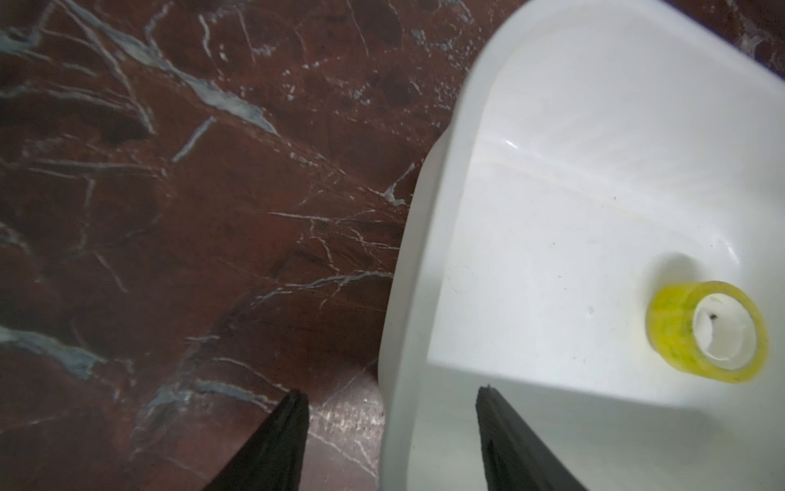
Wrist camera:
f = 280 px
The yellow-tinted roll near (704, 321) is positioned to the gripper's right.
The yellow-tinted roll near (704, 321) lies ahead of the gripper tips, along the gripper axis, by 0.056 m.
